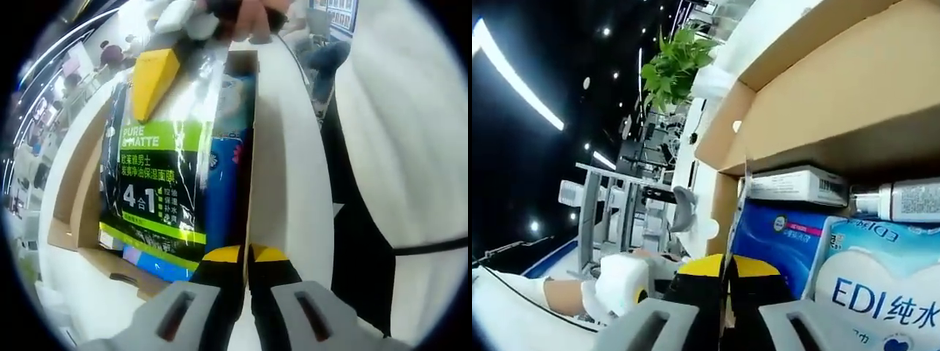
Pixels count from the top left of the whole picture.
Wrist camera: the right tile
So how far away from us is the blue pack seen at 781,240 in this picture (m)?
0.141 m
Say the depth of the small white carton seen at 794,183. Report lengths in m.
0.134 m
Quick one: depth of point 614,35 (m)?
2.571 m
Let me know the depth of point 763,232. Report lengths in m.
0.167 m
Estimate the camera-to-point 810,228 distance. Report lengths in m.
0.117 m
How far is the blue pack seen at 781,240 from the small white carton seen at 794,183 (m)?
0.050 m
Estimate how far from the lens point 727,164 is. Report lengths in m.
0.217 m
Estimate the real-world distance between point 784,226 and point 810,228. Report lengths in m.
0.028 m
